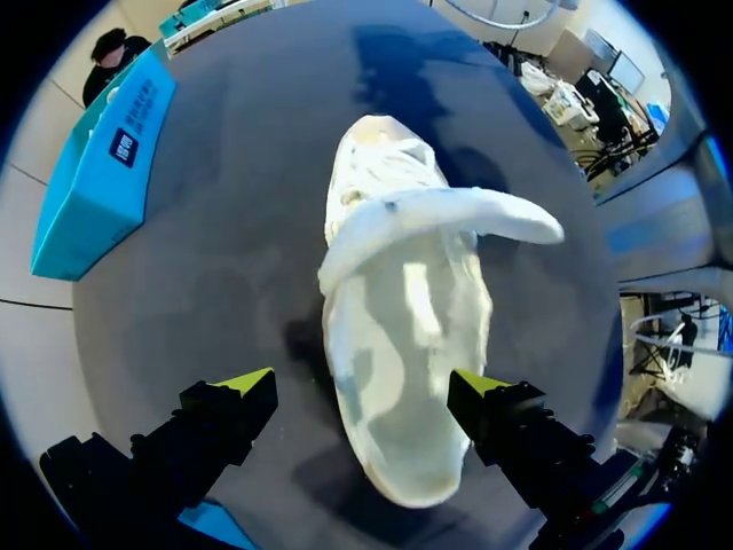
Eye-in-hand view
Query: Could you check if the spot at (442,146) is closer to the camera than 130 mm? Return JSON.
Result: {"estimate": false}
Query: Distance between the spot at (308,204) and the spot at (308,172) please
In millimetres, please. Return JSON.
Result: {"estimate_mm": 38}
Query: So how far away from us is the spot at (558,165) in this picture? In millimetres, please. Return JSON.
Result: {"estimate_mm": 233}
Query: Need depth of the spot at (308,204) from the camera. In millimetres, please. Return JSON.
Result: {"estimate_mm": 225}
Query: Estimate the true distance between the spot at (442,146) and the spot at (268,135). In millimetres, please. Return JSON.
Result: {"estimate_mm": 204}
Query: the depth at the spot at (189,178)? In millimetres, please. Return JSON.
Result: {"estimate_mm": 232}
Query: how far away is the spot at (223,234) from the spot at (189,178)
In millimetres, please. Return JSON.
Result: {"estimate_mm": 114}
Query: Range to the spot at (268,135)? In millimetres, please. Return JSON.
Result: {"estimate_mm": 237}
